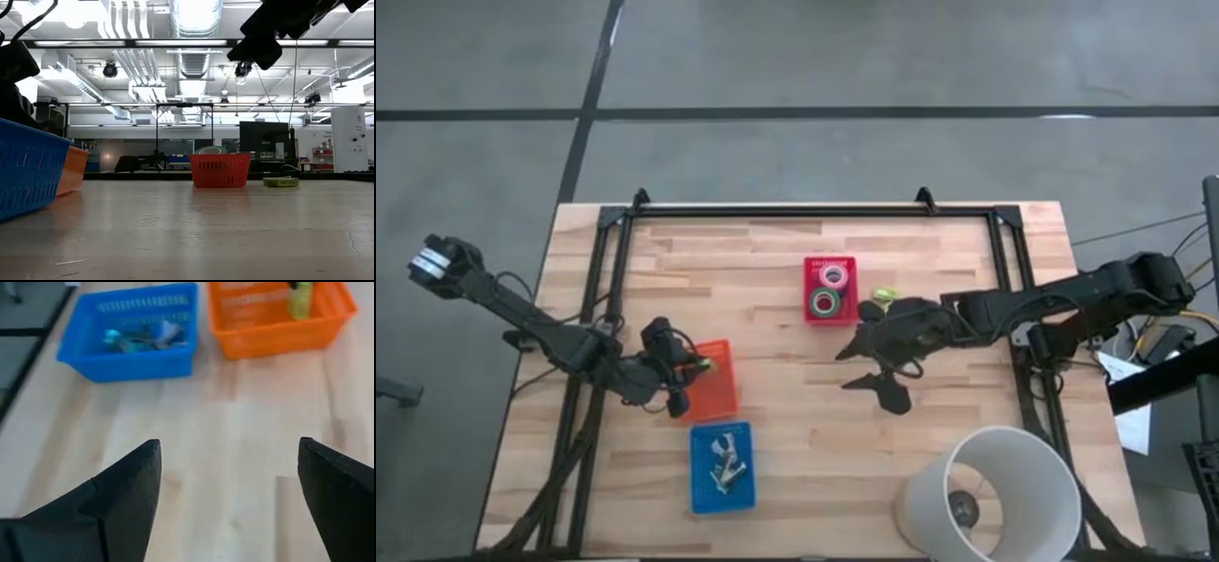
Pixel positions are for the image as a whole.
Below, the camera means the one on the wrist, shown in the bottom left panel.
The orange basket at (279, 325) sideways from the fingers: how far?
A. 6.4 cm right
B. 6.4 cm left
A. 6.4 cm right
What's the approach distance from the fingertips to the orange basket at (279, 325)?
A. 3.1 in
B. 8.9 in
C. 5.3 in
B. 8.9 in
